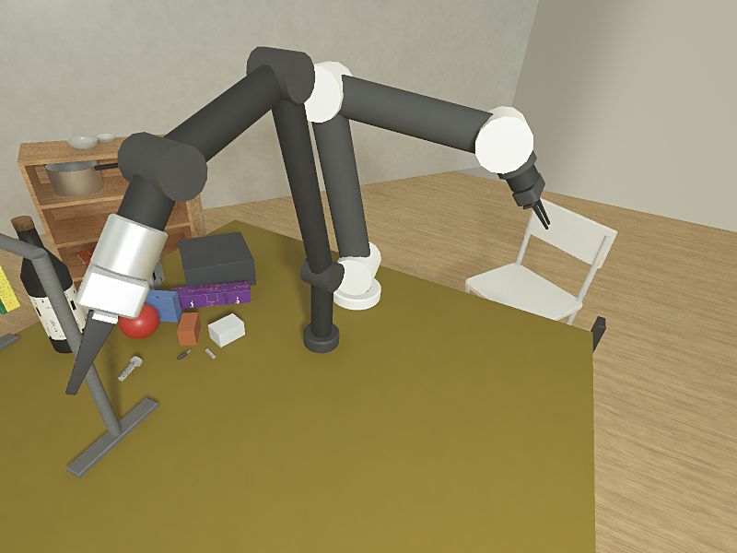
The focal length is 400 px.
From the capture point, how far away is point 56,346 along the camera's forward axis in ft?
2.793

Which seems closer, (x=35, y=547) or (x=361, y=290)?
(x=35, y=547)

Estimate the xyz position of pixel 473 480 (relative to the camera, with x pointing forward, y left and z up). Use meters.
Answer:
(0.694, -0.184, -0.356)

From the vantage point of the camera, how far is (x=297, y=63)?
0.526 meters

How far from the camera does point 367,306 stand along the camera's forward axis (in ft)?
3.501

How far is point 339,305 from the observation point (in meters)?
1.072

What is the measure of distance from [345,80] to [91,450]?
82.3cm

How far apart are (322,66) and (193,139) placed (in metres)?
0.429

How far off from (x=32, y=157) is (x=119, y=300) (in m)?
1.733

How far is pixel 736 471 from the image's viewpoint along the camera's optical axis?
176.1cm

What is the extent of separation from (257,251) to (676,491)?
194.9 centimetres

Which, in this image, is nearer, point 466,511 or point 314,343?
point 466,511

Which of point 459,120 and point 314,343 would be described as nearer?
point 459,120

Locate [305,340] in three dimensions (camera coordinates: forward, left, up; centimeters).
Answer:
(92.1, 14.6, -14.8)

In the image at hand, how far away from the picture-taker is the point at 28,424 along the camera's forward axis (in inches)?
28.21

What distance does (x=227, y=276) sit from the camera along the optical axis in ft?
3.529

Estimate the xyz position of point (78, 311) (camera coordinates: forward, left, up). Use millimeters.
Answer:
(845, 615, -73)

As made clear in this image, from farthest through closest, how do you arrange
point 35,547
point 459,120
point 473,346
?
point 473,346 → point 459,120 → point 35,547

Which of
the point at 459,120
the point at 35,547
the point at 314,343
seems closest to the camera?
the point at 35,547

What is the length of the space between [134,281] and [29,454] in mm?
497

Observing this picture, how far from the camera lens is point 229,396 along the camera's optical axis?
0.801 meters

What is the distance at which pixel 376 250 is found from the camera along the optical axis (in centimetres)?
108.5

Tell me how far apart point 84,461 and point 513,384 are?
2.718 feet
